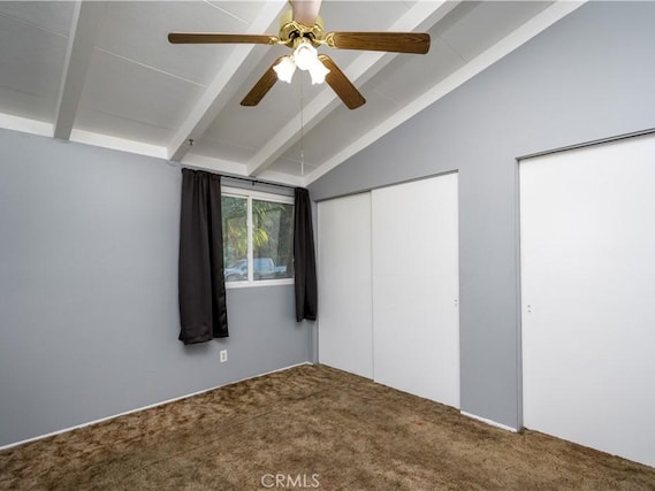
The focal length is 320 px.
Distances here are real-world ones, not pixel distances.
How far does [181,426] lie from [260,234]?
196cm

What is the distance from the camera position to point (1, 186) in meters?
2.27

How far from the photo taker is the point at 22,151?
234cm

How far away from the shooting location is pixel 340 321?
378 cm

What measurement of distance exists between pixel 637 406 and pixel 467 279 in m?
1.21

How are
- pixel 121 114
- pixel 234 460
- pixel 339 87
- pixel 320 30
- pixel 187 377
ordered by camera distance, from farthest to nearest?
pixel 187 377
pixel 121 114
pixel 234 460
pixel 339 87
pixel 320 30

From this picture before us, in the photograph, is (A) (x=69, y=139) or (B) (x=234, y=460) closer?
(B) (x=234, y=460)

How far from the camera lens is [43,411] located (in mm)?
2367

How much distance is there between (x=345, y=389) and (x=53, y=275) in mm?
2619

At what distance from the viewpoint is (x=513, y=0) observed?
204 centimetres

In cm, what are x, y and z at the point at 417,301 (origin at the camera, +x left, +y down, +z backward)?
(-83, 52, -300)

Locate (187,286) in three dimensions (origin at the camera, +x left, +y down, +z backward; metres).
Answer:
(1.26, 0.37, -2.94)

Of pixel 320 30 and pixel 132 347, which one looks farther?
pixel 132 347

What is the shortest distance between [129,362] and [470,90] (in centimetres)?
358

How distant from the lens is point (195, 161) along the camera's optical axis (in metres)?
3.19

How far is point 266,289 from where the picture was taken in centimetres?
367

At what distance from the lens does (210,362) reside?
320 centimetres

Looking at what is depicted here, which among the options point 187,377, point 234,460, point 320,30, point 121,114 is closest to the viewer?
point 320,30

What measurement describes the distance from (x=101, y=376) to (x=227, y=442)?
3.93 feet

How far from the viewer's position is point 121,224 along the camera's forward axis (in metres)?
2.74

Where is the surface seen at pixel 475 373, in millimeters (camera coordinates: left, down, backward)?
(-1170, 1005, -2536)

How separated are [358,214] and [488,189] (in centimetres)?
144

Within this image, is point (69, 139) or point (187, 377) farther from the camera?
point (187, 377)
